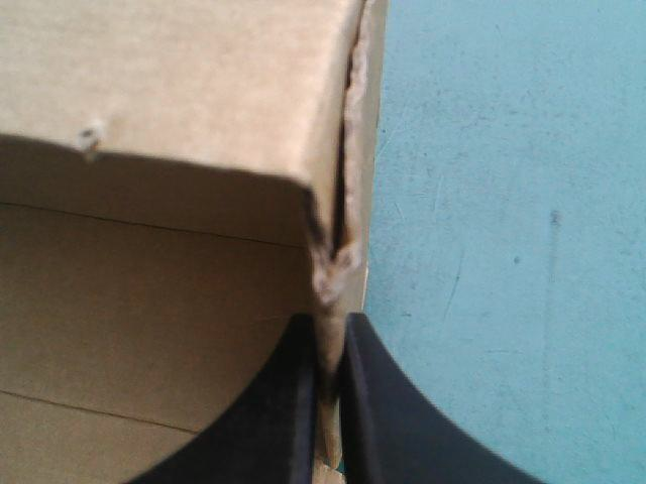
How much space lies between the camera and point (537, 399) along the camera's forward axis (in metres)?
0.274

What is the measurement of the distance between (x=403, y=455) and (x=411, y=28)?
33.9 centimetres

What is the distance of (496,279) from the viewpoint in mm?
296

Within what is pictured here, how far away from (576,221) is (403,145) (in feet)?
0.379

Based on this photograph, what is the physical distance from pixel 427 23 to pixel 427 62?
32 millimetres

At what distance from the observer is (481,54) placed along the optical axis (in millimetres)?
348

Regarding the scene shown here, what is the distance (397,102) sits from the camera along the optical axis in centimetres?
33.6

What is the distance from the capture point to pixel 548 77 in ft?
1.121

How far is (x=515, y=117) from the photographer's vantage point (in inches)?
13.06

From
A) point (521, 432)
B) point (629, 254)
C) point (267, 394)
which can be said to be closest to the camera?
point (267, 394)

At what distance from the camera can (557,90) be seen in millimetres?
338

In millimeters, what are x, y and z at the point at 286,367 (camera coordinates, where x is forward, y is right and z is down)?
(91, -7, 27)

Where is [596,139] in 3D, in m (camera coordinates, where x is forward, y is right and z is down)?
(0.326, 0.177, -0.051)

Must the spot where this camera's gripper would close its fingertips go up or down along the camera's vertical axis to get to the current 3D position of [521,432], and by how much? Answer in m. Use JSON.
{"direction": "down", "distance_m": 0.082}

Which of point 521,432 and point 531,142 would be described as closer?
point 521,432

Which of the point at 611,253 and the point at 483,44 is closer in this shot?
the point at 611,253

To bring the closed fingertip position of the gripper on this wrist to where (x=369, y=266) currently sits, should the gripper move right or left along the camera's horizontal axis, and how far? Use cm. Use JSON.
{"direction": "right", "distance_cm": 2.8}

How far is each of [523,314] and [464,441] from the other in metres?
0.241

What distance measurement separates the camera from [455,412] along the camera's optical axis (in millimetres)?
272

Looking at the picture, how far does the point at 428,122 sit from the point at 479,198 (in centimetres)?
6.1

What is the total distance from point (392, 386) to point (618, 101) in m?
0.329

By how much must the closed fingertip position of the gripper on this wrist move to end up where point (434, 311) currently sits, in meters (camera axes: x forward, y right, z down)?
(0.168, 0.064, 0.022)

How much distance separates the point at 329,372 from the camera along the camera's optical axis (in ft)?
0.336

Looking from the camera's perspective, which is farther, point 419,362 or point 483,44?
point 483,44

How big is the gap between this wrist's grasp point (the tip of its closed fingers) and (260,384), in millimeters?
38

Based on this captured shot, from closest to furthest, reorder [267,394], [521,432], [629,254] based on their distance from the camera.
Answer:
[267,394]
[521,432]
[629,254]

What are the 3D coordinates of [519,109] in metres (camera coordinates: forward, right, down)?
(0.334, 0.131, -0.073)
